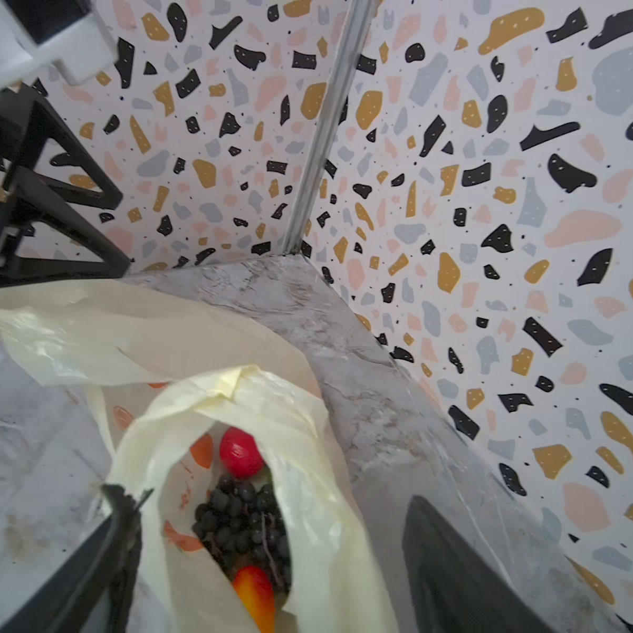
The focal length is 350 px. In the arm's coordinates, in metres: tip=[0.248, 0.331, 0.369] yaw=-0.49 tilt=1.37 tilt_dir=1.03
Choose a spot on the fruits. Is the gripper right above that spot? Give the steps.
Fruits: pixel (240, 452)
Going straight down, the gripper lands: below the picture
Error right in the picture ≈ 0.023 m
Error up in the picture ≈ 0.196 m
Picture right, in the arm's axes = (cos(yaw), sin(yaw)) = (cos(-0.49), sin(-0.49)) = (0.882, -0.471)
Picture up, in the arm's axes = (-sin(yaw), cos(yaw)) = (0.471, 0.882)
Move = error right · picture right + error up · picture up = 0.023 · (0.882, -0.471) + 0.196 · (0.471, 0.882) = (0.113, 0.162) m
New position = tip + move = (0.248, 0.331) + (0.113, 0.162) = (0.361, 0.493) m
Distance to move = √(0.113² + 0.162²) = 0.198 m
Lined up (within 0.02 m)? 0.198 ≥ 0.02, so no
